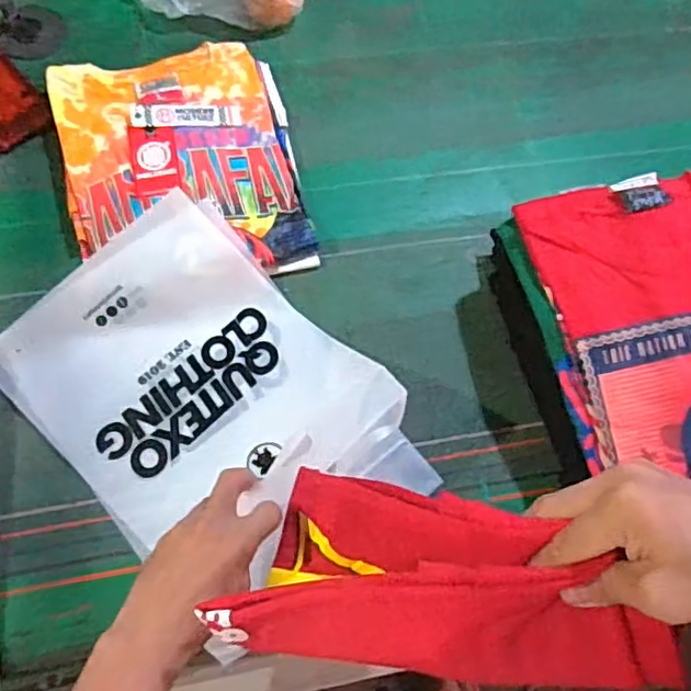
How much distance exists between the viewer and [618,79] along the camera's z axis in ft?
2.698

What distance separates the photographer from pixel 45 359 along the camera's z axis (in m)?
0.623

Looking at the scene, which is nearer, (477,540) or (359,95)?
(477,540)

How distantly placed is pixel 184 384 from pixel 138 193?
0.204 m

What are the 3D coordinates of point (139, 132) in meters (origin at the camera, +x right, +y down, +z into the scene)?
(-0.216, -0.225, 0.698)

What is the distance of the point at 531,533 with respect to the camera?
37.8 centimetres

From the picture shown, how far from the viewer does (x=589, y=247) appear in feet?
1.935

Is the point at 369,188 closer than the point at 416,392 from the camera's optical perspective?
No

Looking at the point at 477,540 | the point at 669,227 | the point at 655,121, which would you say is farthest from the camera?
the point at 655,121

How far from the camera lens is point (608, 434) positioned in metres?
0.560

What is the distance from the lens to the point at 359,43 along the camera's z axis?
825 millimetres

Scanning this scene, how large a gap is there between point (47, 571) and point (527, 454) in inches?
17.06

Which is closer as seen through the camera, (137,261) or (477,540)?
(477,540)

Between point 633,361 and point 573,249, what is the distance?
109 mm

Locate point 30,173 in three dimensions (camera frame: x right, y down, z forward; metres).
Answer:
(-0.336, -0.183, 0.707)

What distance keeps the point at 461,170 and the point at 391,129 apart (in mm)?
93

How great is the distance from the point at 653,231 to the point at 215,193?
0.422 m

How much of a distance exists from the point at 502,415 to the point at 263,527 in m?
0.277

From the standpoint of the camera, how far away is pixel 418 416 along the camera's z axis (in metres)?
0.637

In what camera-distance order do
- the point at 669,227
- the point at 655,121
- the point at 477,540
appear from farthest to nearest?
1. the point at 655,121
2. the point at 669,227
3. the point at 477,540

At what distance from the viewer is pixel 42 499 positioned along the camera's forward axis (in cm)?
57.9

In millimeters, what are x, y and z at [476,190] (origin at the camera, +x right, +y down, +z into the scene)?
(146, -173, 746)

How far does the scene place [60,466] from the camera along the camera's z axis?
0.587 metres
